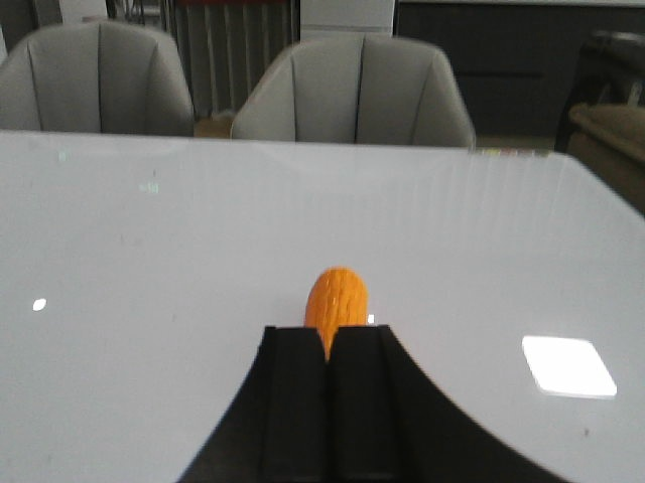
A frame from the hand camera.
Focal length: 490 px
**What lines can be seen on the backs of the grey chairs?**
Vertical seams

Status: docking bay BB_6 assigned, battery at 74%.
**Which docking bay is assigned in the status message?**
The assigned docking bay is BB_6.

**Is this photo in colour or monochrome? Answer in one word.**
Colour

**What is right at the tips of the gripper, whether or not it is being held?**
A rounded orange object

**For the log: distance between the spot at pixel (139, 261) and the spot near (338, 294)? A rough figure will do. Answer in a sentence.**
Measured point to point, the spot at pixel (139, 261) and the spot near (338, 294) are 0.24 m apart.

